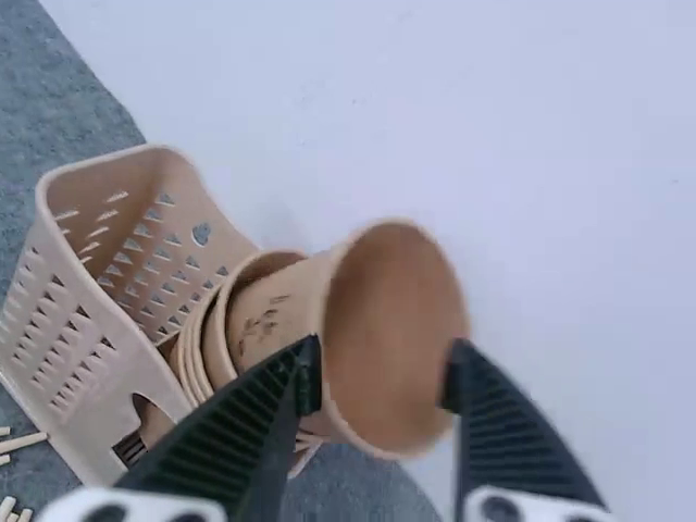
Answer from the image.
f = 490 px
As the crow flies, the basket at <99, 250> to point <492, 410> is 24.5cm.
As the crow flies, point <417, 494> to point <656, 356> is 23.7cm.
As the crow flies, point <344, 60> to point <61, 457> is 28.6cm.
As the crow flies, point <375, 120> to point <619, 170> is 14.5cm.
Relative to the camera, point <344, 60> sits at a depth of 30.7cm.
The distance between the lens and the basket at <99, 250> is 27.2cm.
